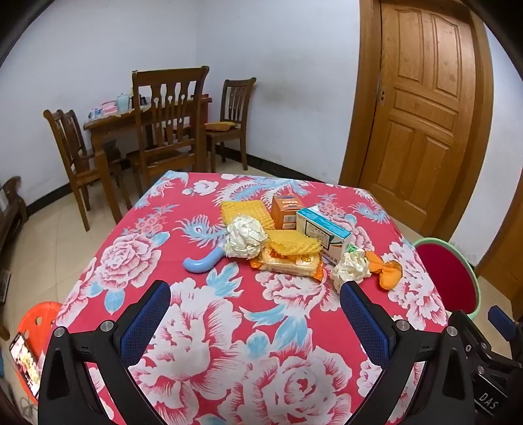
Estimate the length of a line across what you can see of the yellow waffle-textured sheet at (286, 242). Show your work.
Physical size ≈ 6.6 cm
Edges: (268, 242), (319, 242)
Size in pixels = 319 - 268 = 51 px
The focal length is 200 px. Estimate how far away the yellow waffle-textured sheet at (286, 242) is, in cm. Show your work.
Distance = focal length * physical size / size in pixels = 200 * 6.6 / 51 = 25.9 cm
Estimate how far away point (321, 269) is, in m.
0.253
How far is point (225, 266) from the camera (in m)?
0.265
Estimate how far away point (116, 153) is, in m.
1.185
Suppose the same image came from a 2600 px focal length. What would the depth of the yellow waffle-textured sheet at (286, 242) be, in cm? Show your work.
Distance = focal length * physical size / size in pixels = 2600 * 6.6 / 51 = 336.5 cm
